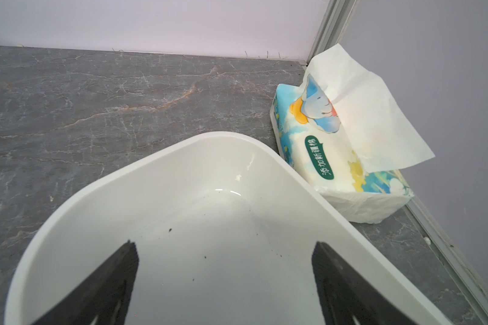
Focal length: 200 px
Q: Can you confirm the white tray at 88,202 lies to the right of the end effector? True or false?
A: false
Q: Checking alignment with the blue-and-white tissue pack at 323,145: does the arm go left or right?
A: right
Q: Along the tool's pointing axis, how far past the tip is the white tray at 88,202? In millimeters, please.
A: 34 mm
